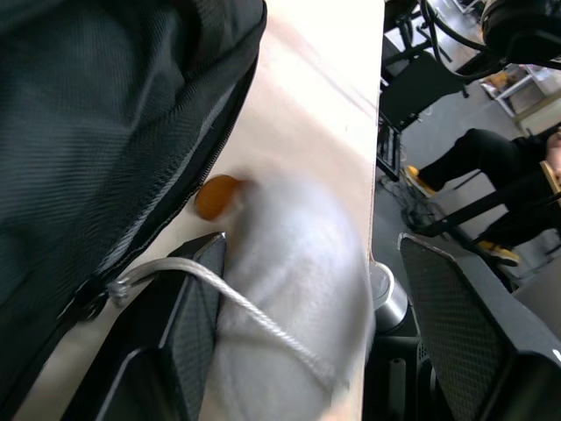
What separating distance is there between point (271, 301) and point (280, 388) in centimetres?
2.0

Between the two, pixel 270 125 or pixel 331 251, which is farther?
pixel 270 125

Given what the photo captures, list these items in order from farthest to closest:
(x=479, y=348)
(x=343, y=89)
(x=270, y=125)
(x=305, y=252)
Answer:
(x=343, y=89) → (x=270, y=125) → (x=305, y=252) → (x=479, y=348)

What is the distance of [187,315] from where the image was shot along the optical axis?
0.212ft

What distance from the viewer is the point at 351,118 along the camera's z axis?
25.0 centimetres

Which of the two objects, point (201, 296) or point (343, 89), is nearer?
point (201, 296)

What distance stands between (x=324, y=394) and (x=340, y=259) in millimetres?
34

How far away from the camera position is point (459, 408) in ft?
0.222

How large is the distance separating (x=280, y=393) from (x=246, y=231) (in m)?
0.041

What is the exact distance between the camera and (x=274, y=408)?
0.080 meters

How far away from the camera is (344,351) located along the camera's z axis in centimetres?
8.6

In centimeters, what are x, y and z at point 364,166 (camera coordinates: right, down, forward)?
(5.4, -2.8, 22.5)

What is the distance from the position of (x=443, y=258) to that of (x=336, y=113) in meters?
0.181

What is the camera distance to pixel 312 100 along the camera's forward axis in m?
0.232

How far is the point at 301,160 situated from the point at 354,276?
10.2cm

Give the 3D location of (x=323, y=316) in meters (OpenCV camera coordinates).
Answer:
(0.010, 0.026, 0.085)

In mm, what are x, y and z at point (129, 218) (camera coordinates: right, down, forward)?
(-38, 2, 87)

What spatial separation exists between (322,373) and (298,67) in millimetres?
216

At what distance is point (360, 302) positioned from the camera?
3.88 inches

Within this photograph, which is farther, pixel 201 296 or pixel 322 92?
pixel 322 92

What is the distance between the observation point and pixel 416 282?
85mm

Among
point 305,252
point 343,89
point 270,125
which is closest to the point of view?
point 305,252

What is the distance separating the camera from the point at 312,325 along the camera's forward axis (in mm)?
81
